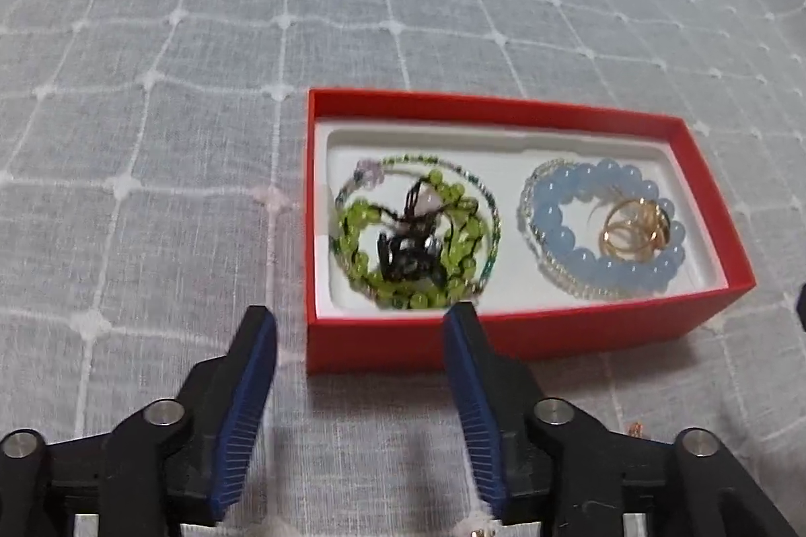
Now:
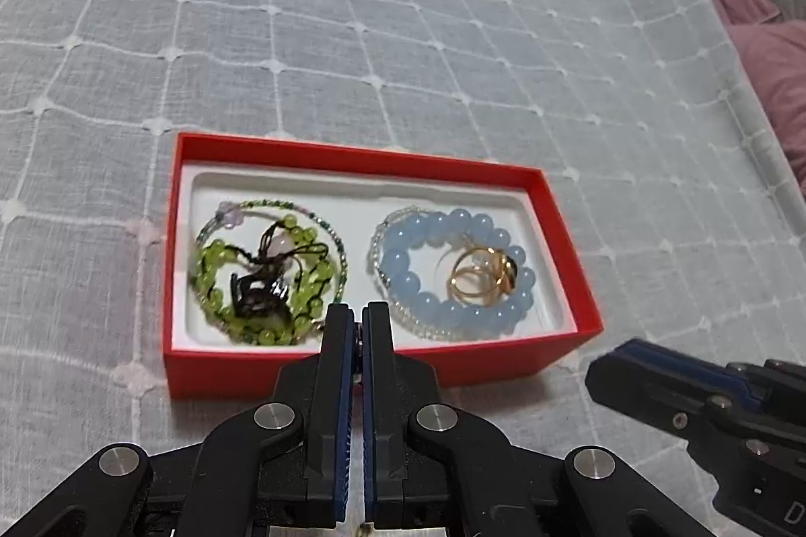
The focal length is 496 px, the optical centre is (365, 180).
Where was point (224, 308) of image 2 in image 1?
[370, 272]
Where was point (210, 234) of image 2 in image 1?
[349, 194]
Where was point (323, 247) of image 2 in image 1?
[472, 204]
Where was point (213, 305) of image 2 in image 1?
[358, 270]
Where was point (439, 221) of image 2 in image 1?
[588, 173]
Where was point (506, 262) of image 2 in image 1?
[661, 214]
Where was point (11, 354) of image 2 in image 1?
[128, 335]
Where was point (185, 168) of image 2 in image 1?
[318, 126]
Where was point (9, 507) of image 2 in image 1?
hidden
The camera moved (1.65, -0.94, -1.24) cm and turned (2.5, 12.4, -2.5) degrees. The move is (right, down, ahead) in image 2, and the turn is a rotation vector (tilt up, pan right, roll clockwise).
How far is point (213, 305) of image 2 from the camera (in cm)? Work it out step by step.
Same point in image 1: (358, 270)
Lens distortion: too large to triangulate
Depth: about 16.8 cm
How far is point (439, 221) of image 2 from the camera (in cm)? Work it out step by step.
Same point in image 1: (588, 173)
Lens distortion: too large to triangulate
Depth: about 22.4 cm
